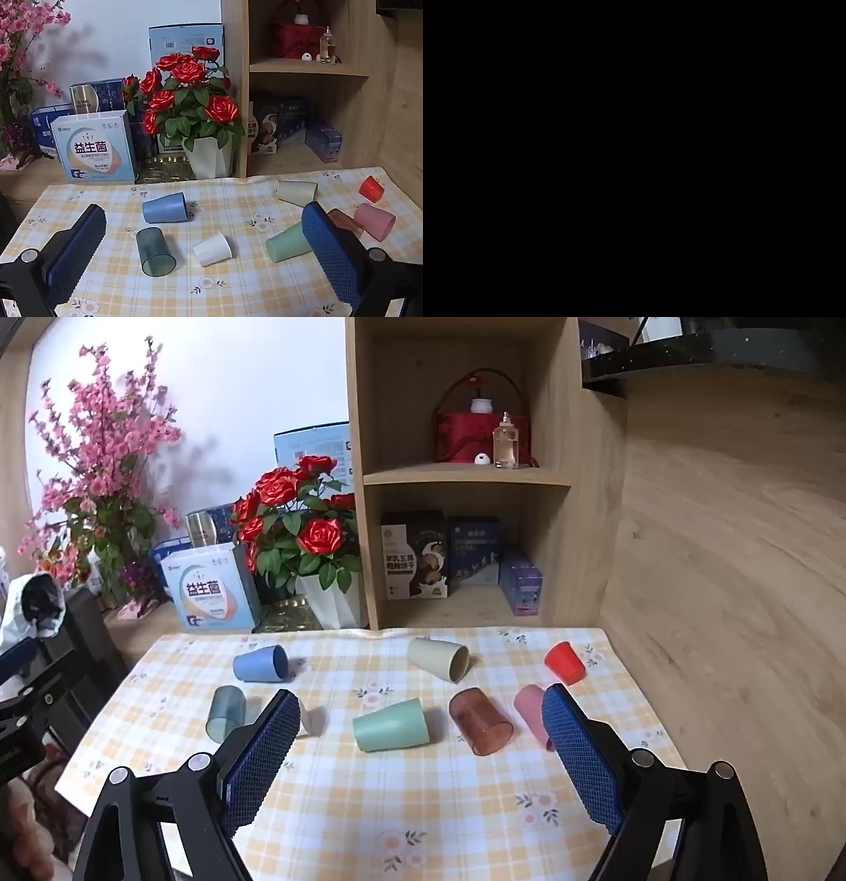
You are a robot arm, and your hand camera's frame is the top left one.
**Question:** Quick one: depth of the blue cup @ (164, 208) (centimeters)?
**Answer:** It's roughly 55.4 centimeters from the lens.

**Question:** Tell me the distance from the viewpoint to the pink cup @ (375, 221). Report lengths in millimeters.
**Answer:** The depth is 445 millimeters.

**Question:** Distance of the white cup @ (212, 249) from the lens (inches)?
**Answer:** Close to 17.3 inches.

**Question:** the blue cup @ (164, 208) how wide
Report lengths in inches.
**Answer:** Roughly 2.6 inches.

